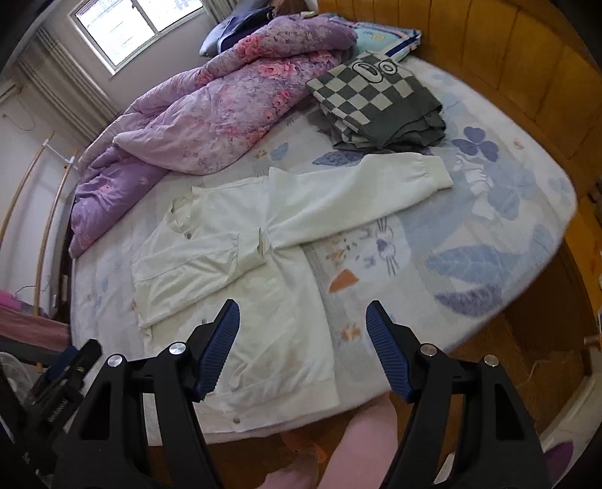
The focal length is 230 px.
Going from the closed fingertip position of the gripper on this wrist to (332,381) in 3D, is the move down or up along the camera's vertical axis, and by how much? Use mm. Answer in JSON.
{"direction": "down", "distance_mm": 218}

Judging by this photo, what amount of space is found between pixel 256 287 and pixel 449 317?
40.9 centimetres

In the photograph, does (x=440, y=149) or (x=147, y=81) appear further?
(x=147, y=81)

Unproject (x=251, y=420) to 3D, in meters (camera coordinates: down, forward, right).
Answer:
(0.371, 0.380, -0.106)

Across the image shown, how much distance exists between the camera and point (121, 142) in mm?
712

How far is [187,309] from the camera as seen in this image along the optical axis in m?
0.515

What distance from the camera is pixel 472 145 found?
49.2 centimetres

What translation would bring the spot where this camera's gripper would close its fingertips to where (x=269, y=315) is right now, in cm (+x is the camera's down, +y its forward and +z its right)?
(10.8, 33.2, -6.6)

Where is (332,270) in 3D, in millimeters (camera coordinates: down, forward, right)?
(52, 478, 64)

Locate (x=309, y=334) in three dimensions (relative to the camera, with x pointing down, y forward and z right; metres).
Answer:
(0.171, 0.423, 0.016)

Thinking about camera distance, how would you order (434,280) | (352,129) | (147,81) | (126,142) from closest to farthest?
(434,280) < (352,129) < (126,142) < (147,81)

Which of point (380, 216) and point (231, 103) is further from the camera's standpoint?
point (231, 103)

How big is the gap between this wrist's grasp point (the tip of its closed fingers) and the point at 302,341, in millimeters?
327

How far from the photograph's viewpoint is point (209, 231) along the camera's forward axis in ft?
1.929

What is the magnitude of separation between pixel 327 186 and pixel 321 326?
0.325 m

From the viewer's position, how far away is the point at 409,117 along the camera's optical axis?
50.3 centimetres

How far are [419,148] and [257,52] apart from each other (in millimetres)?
632

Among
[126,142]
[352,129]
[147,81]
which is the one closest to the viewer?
[352,129]

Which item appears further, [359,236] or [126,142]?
[126,142]

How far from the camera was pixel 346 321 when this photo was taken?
0.430 metres

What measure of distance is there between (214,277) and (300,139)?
0.461 meters

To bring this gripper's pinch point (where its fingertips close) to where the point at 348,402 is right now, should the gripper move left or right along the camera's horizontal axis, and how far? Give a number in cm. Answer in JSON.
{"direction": "right", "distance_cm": 8.9}

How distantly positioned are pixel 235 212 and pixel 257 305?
255mm

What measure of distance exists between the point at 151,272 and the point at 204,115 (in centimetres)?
55.1

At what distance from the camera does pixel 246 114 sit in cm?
62.7

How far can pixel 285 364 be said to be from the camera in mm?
409

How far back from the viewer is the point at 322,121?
663 mm
